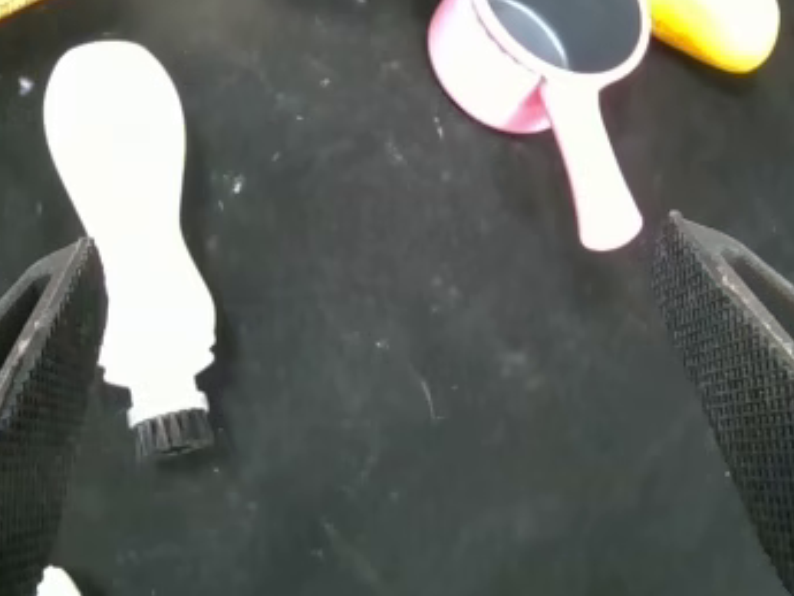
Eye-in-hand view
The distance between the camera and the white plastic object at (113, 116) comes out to 10.3 in.
